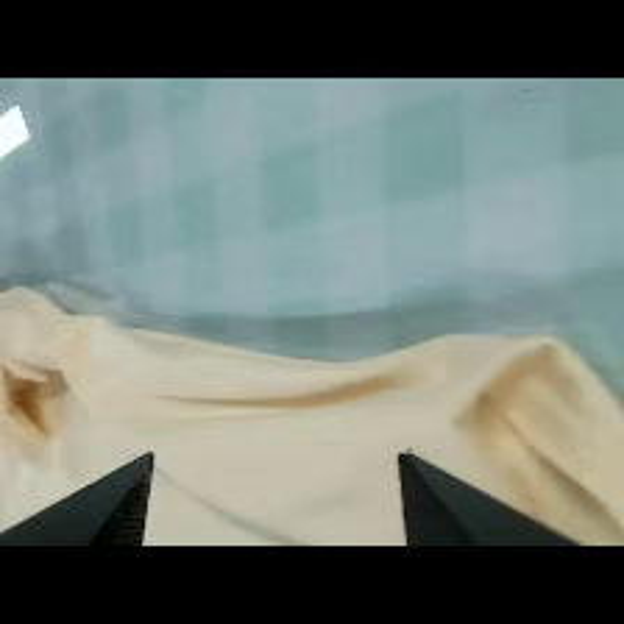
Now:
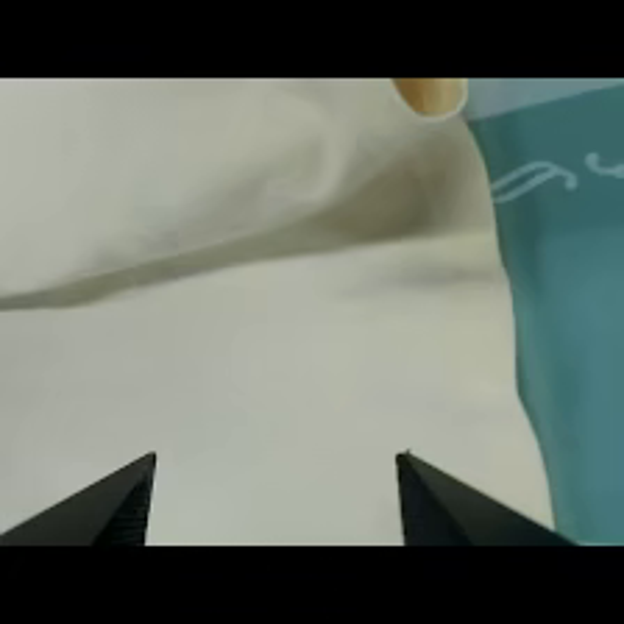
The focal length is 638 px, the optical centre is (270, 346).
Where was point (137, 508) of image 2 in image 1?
on the gripper
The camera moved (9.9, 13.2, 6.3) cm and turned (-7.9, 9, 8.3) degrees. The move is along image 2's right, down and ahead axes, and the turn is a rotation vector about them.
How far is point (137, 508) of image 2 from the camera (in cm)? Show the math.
Match in image 1: it moves with the camera, so can't triangulate
Estimated depth: about 17.4 cm
